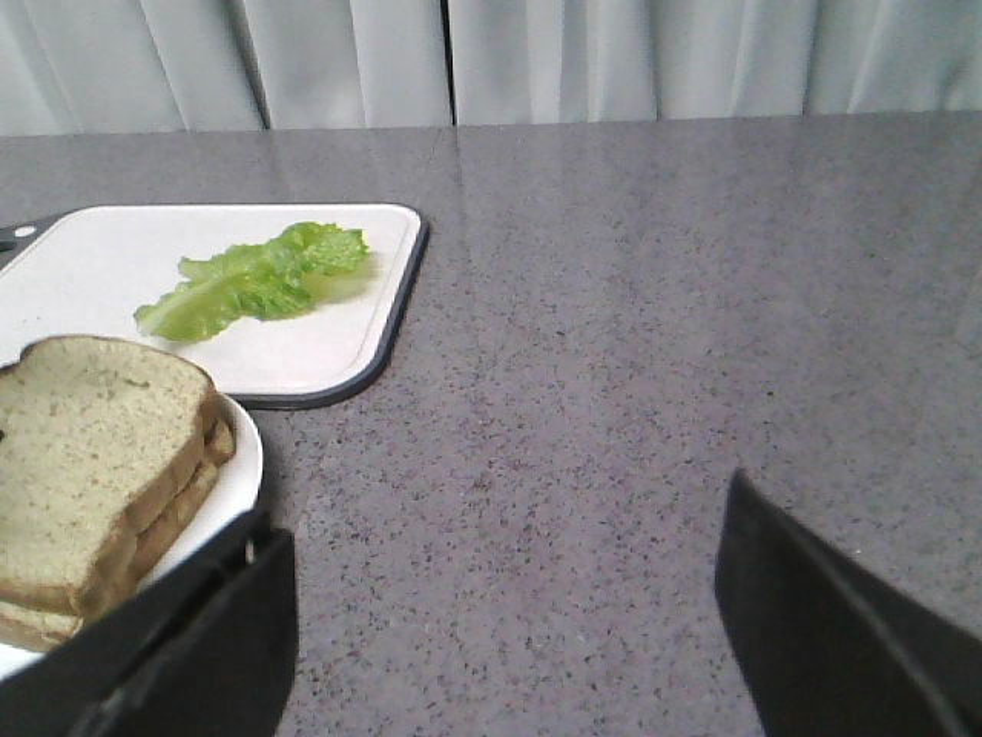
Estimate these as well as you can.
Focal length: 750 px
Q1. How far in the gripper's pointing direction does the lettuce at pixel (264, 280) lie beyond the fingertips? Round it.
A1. 0.38 m

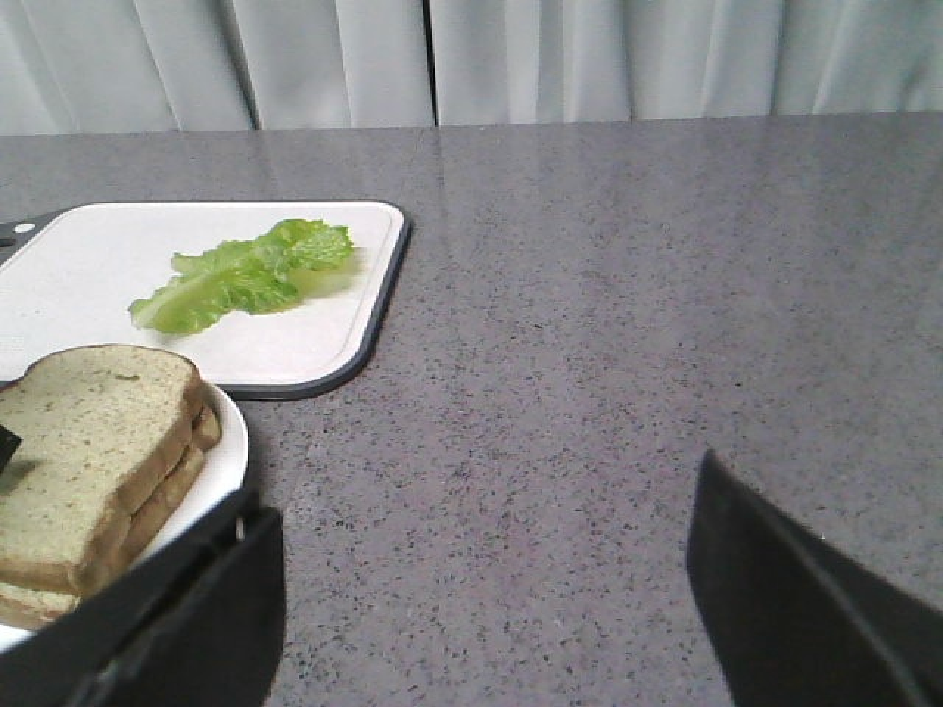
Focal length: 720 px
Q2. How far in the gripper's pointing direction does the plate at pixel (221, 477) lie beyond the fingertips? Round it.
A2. 0.22 m

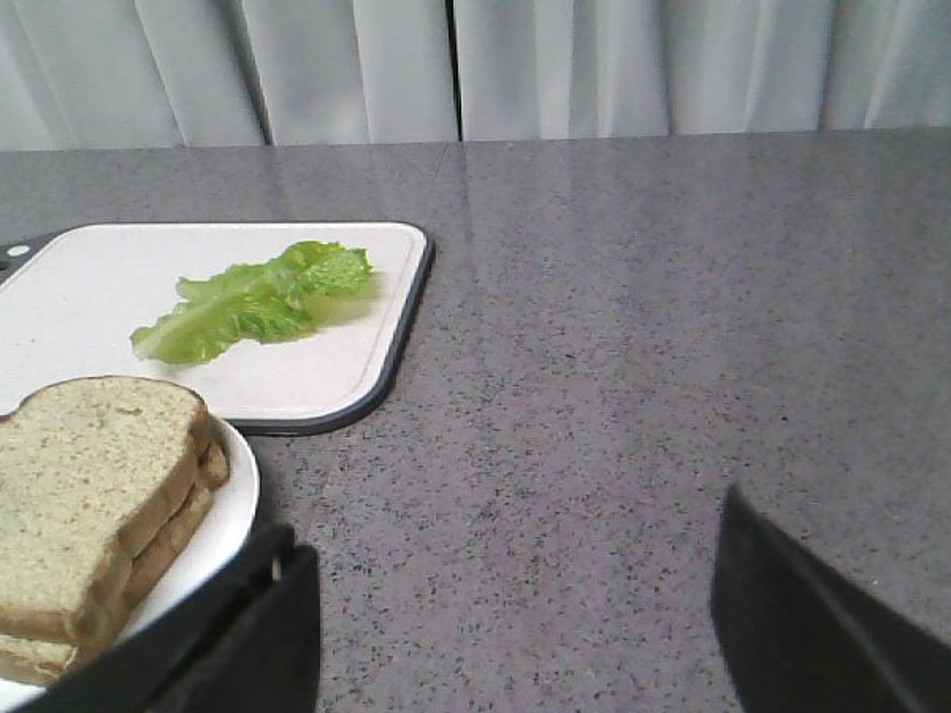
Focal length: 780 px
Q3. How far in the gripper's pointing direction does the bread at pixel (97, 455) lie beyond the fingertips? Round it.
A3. 0.22 m

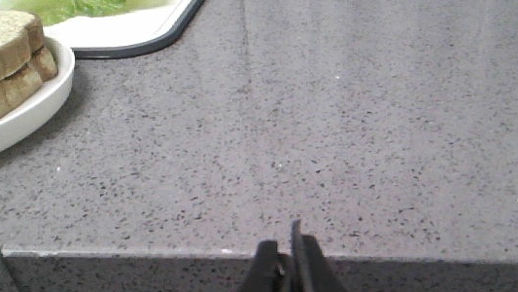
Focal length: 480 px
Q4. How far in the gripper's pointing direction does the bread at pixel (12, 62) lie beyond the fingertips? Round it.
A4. 0.19 m

